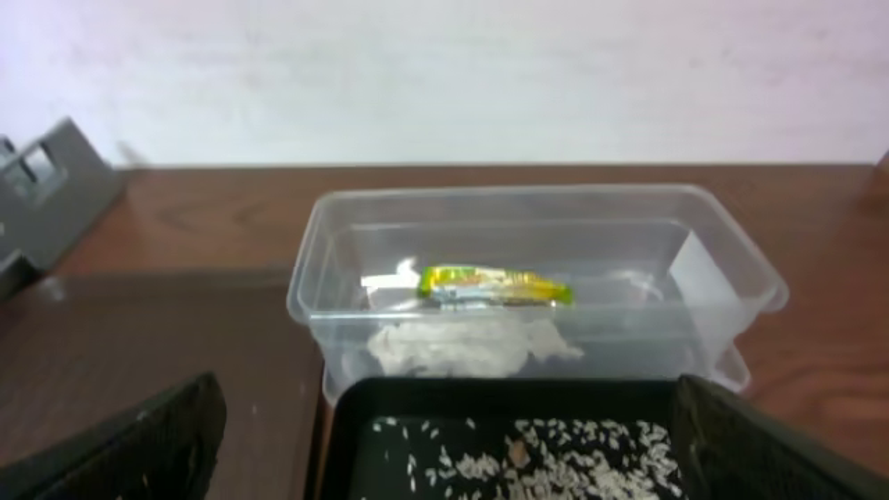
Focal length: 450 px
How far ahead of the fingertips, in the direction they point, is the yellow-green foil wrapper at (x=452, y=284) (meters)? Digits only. 0.271
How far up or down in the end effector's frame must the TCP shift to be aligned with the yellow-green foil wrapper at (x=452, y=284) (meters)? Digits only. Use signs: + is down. 0.120
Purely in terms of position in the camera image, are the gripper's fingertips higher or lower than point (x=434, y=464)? higher
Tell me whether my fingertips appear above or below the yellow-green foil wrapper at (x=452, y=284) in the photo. below
